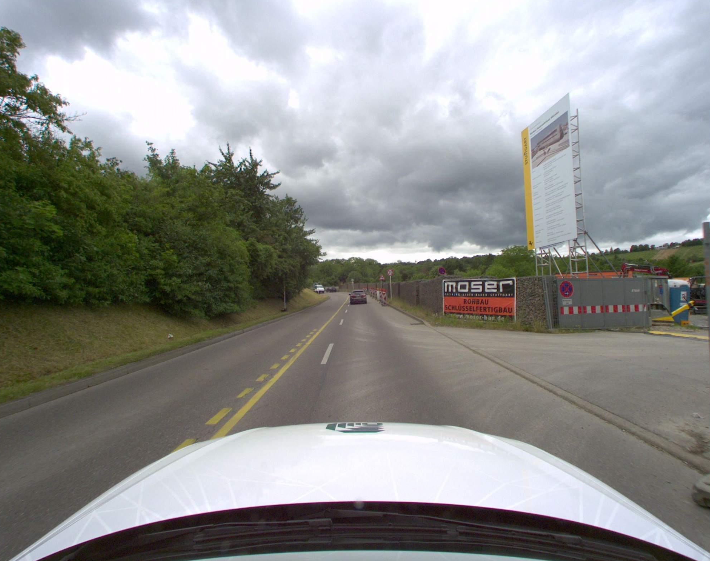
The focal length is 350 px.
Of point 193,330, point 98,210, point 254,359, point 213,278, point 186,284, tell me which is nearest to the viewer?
point 254,359

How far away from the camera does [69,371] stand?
20.6ft

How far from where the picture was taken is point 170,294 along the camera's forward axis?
1246 centimetres

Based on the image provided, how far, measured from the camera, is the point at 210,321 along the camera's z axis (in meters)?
14.9

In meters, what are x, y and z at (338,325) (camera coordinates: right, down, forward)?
(-0.77, 2.06, 15.81)

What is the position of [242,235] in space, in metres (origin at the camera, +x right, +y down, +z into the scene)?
(-8.28, -3.25, 25.38)

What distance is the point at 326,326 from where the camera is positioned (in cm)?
1540

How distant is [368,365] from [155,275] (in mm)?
9132

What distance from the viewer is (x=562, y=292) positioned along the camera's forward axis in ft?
39.6

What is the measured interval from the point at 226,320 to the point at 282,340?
21.2 ft

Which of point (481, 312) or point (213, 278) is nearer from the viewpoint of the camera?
point (481, 312)

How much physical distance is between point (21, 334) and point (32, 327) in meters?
0.38

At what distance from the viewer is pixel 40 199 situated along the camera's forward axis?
8544 millimetres

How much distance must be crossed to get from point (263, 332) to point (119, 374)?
7.08m

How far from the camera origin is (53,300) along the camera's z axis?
8.76 metres

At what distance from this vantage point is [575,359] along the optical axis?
23.7 ft

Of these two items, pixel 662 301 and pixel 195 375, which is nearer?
pixel 195 375

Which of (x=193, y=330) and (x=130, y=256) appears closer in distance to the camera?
(x=130, y=256)

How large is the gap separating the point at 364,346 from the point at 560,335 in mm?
6417

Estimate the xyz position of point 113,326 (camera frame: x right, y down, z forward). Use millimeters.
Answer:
(-6891, 1308, 9716)

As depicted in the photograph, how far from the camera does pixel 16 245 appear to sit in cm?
713

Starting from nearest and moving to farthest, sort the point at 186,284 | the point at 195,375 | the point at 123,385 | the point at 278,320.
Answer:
the point at 123,385
the point at 195,375
the point at 186,284
the point at 278,320

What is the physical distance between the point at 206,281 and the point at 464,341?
36.2 ft
